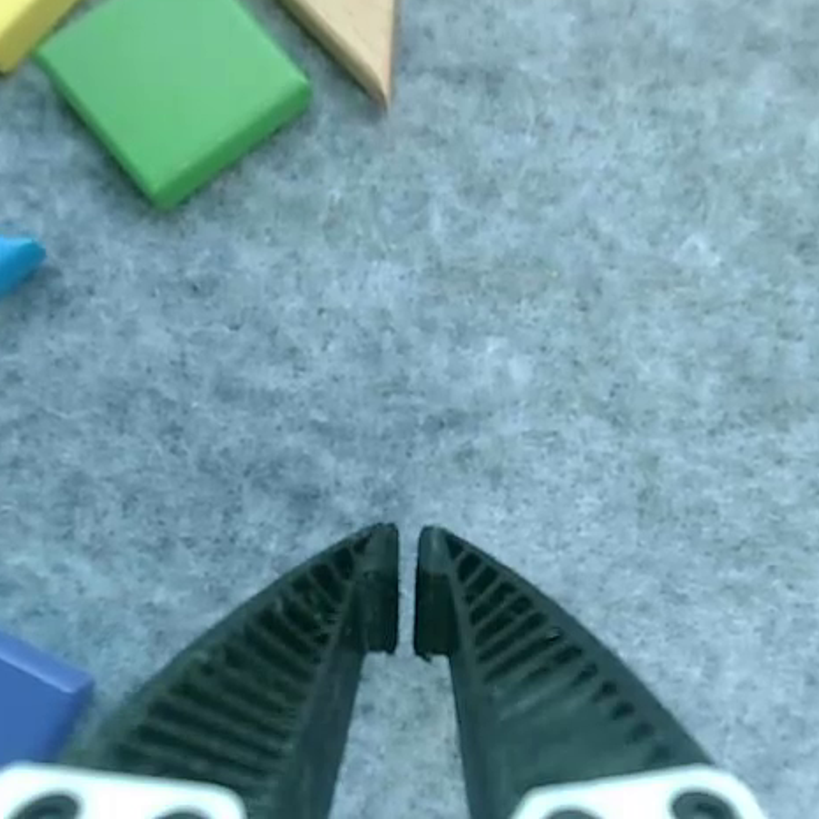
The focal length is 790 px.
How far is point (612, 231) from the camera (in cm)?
14.8
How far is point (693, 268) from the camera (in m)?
0.148
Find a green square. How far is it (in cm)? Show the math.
Position in the image: (169, 69)
Opposite edges: (96, 133), (253, 19)
Size in pixels = √((253 - 96)² + (133 - 19)²) = 194 px
Real size ≈ 3.4 cm
Depth = focal length · real size / size in pixels = 790 · 3.4 / 194 = 13.8 cm
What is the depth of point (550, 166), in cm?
15.0
